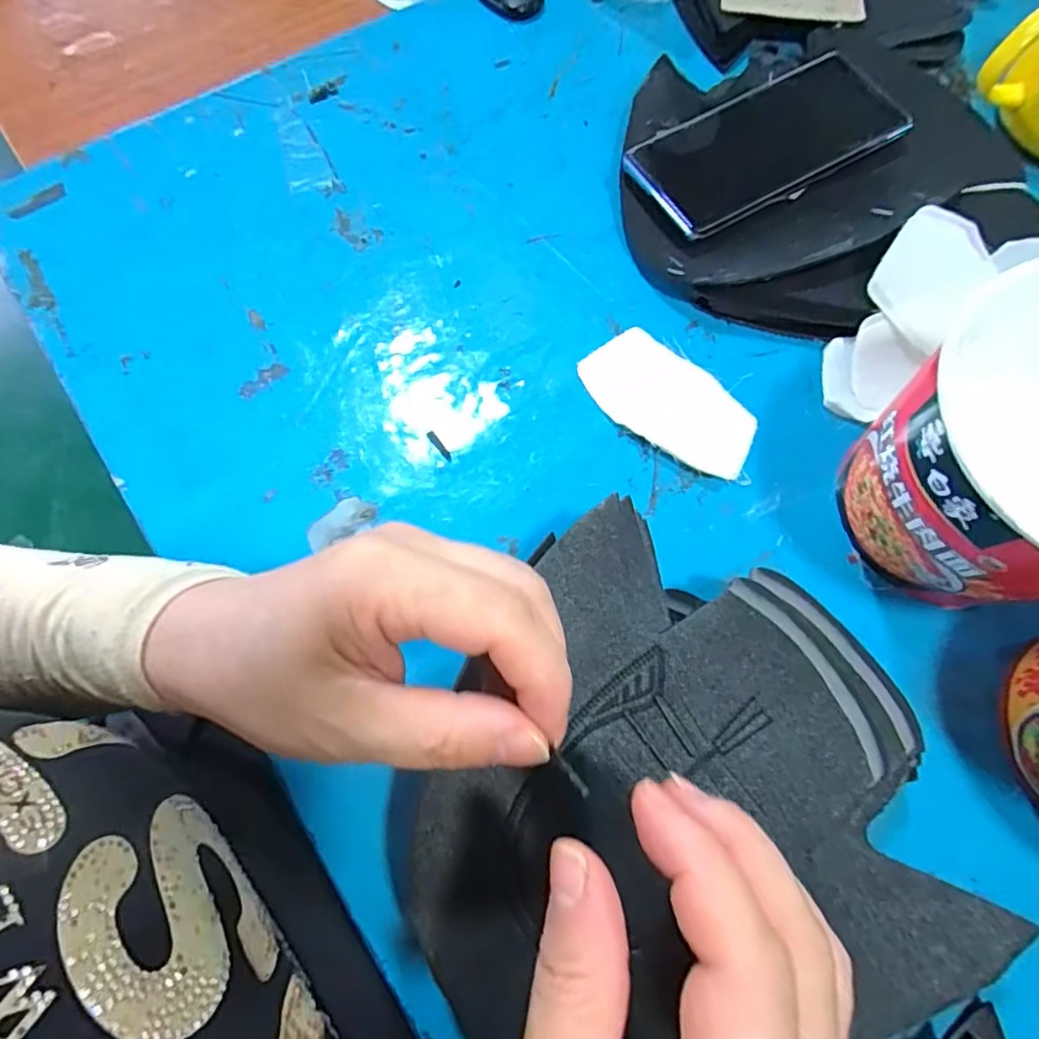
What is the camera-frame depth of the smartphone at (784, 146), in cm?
35.3
